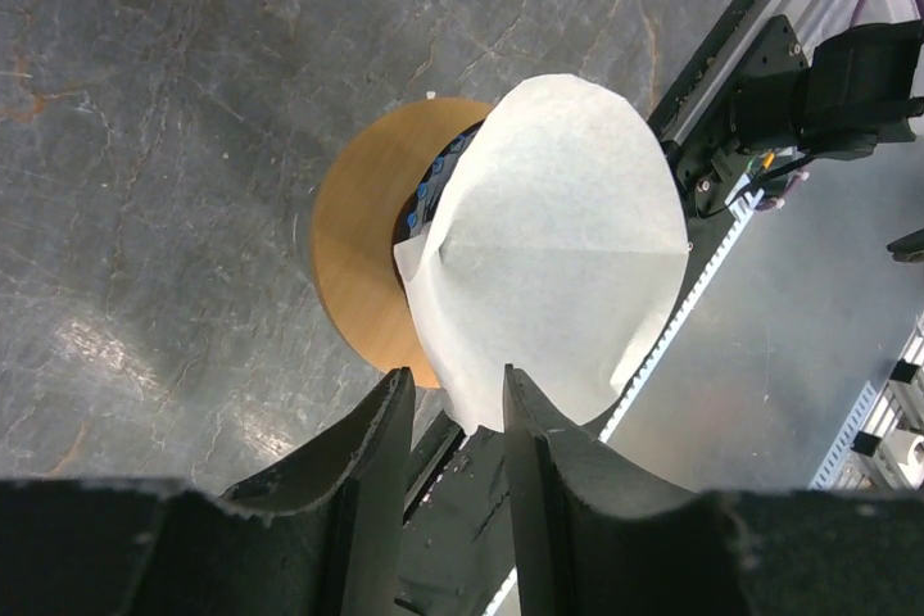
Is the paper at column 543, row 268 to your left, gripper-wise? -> No
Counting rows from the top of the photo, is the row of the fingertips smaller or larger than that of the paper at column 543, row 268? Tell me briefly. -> The row number is larger for the fingertips.
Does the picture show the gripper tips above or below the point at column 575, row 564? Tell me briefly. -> The gripper tips appear above the point at column 575, row 564 in the picture.
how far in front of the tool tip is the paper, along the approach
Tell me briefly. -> About 6 cm.
